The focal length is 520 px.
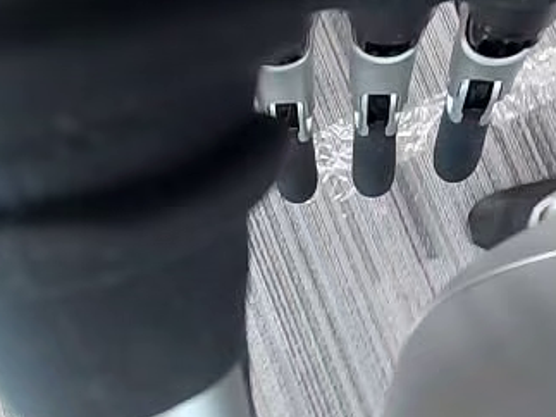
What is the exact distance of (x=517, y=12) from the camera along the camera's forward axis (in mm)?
119

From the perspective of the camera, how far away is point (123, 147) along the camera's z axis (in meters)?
0.045

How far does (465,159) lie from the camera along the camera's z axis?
0.202 m

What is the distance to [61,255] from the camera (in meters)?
0.045

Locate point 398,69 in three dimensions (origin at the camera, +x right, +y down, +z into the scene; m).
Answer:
(0.035, -0.039, 0.160)

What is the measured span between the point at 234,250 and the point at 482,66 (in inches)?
4.34

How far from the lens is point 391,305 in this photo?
0.544 meters

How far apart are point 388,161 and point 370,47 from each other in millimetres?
53

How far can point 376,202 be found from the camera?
57.5 cm

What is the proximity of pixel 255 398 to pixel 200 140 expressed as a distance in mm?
559

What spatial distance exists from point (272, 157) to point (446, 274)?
1.701 ft

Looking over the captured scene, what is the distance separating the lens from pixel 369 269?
0.560 metres

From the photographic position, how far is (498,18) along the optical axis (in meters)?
0.118

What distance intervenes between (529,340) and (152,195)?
14.4 cm

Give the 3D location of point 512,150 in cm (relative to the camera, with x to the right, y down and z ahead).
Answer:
(24.6, -5.9, 54.9)

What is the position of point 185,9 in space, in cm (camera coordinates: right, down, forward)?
(-0.7, -1.5, 4.4)

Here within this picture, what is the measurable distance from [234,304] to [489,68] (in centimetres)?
11.2

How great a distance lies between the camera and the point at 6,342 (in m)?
0.049
